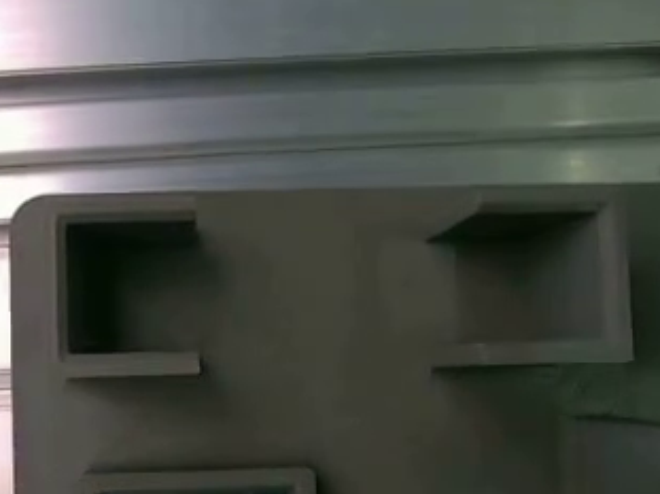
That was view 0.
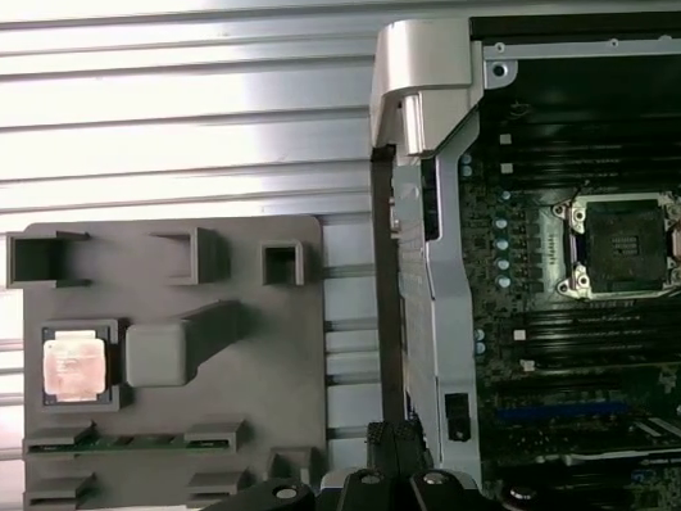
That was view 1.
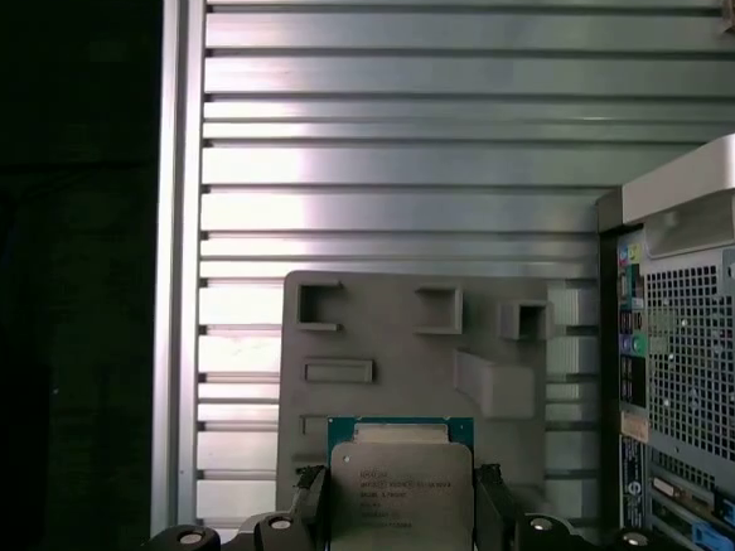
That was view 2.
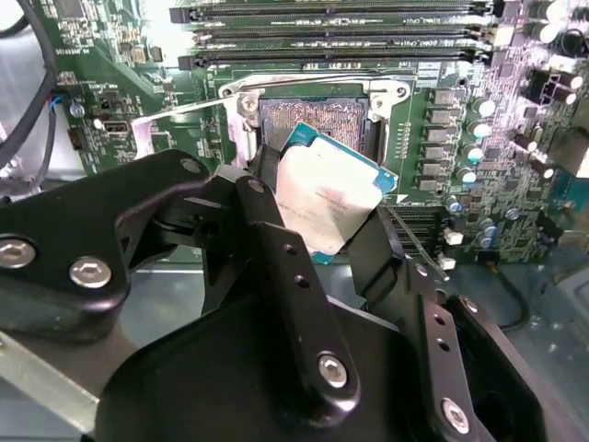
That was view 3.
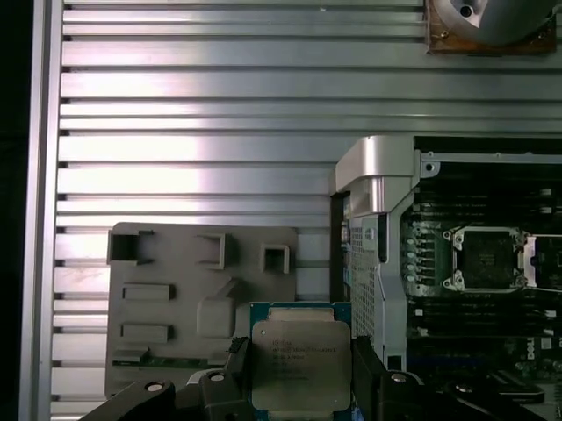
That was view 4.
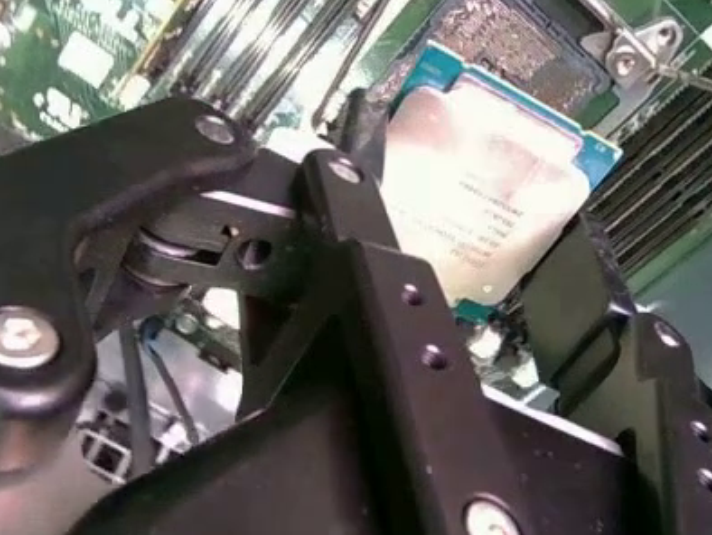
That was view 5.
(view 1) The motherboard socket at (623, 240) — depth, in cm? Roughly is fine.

In camera coordinates, the motherboard socket at (623, 240) has a depth of 35 cm.

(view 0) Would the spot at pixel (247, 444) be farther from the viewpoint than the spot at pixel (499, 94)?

Nope

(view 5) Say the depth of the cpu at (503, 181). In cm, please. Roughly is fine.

Along the camera's viewing axis, the cpu at (503, 181) is 14 cm out.

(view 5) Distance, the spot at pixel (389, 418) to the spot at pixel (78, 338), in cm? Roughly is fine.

Measured in 3D, the distance from the spot at pixel (389, 418) to the spot at pixel (78, 338) is 3 cm.

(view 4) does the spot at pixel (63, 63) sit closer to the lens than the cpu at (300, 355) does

Nope

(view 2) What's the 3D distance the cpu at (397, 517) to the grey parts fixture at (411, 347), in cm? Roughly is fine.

The vector from the cpu at (397, 517) to the grey parts fixture at (411, 347) has a length of 26 cm.

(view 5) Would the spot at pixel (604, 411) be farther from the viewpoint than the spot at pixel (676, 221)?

Nope

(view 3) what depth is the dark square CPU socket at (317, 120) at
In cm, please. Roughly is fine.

The dark square CPU socket at (317, 120) lies at roughly 20 cm from the camera.

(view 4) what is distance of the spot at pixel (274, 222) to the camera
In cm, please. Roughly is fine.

The spot at pixel (274, 222) is at a depth of 42 cm.

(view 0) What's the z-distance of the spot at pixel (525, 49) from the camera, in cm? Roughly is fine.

The distance from the camera to the spot at pixel (525, 49) is 25 cm.

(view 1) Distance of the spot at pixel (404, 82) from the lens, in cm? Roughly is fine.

From where the picture was taken, the spot at pixel (404, 82) is about 21 cm away.

